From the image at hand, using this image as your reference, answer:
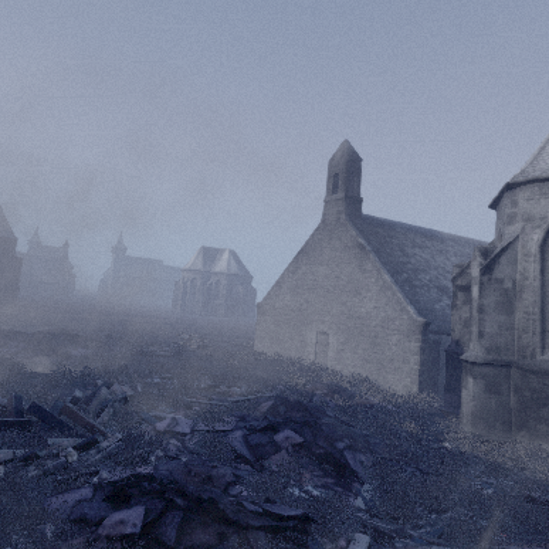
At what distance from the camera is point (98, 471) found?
7.44 m

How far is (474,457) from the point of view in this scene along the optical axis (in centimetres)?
1094

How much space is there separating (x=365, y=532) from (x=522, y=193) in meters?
10.7

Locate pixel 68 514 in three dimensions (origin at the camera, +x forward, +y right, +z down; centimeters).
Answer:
(582, -268, 309)

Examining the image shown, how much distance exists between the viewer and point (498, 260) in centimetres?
1373

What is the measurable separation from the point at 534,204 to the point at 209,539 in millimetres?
12402

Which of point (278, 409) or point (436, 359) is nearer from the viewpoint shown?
point (278, 409)

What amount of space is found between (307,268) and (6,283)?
37518 millimetres

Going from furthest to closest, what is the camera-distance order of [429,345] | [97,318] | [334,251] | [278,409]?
1. [97,318]
2. [334,251]
3. [429,345]
4. [278,409]

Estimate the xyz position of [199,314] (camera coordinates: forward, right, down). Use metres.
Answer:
(76.15, -12.97, 6.58)

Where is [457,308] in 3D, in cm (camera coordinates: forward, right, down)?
(1692, 636, 115)

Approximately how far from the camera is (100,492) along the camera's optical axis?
6383mm

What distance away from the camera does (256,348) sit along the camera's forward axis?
102ft

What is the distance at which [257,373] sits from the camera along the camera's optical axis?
856 inches

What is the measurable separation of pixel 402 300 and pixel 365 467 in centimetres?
1278

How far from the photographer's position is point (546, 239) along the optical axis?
13.4 m

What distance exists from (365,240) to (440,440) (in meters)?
12.8

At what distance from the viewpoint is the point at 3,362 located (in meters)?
15.1

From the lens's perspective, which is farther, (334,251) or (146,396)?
(334,251)

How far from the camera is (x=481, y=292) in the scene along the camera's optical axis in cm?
1369

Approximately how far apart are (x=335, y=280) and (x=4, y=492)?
2072 centimetres

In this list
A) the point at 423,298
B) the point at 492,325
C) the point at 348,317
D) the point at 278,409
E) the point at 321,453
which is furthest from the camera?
the point at 348,317

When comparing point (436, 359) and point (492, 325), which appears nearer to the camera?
point (492, 325)
